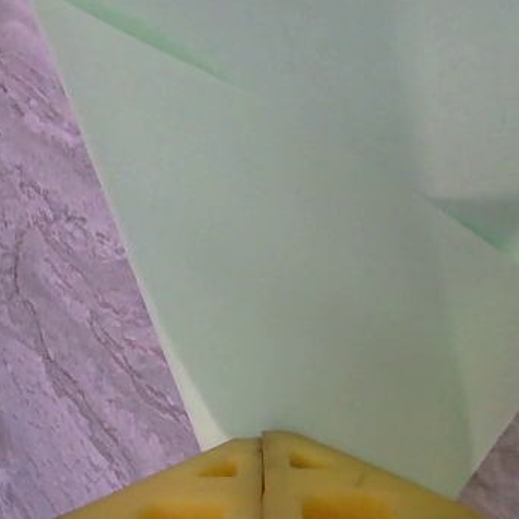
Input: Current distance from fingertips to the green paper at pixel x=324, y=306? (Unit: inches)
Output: approximately 1.2 inches
